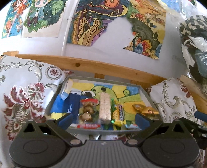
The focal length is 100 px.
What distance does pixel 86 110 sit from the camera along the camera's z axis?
11.11 inches

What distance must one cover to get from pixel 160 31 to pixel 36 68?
0.66 m

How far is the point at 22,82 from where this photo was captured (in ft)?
0.75

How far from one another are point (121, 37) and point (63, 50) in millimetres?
303

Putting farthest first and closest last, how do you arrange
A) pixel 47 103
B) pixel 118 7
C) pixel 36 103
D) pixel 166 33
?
1. pixel 166 33
2. pixel 118 7
3. pixel 47 103
4. pixel 36 103

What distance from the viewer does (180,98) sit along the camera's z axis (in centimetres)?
30.9

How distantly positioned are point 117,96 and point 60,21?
1.522 ft

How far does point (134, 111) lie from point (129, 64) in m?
0.28

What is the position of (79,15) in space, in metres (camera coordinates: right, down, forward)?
(-0.122, -0.348, 0.391)

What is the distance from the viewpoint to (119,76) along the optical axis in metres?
0.46

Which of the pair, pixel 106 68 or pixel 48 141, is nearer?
pixel 48 141

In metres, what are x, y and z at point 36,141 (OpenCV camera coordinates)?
(-0.049, 0.041, 0.049)

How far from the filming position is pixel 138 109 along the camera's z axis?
0.34 m

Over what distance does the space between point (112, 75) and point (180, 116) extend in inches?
13.82

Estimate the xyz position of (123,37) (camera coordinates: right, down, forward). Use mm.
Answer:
(104, -243, 464)

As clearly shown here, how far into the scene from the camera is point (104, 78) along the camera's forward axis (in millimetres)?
459

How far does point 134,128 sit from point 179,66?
63.5 cm

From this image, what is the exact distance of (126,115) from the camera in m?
0.32

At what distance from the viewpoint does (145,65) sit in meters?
0.53

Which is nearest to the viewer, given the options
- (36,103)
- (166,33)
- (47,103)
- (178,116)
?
(36,103)

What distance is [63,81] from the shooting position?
1.169 feet

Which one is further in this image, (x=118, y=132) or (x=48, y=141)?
(x=118, y=132)

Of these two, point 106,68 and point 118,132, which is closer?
point 118,132
